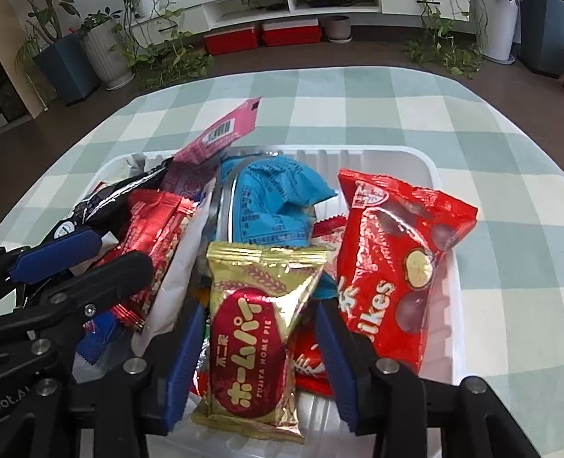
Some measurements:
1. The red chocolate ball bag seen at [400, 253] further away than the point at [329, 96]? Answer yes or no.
No.
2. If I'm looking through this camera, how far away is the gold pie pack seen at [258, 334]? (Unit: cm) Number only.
10.8
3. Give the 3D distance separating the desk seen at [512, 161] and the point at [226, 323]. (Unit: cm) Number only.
25.5
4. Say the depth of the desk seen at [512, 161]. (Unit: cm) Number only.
20.7
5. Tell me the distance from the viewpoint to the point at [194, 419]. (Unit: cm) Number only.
11.1
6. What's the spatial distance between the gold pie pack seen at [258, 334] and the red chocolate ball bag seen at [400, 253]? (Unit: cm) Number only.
6.3
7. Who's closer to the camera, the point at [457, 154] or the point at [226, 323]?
point at [226, 323]
